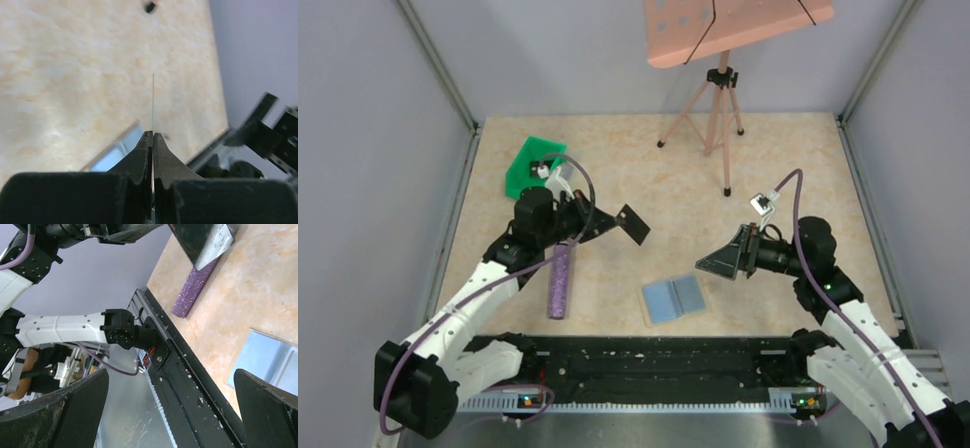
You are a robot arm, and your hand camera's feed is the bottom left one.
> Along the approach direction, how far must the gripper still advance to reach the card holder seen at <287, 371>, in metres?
The card holder seen at <287, 371>: 0.073 metres.
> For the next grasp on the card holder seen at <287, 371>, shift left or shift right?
Right!
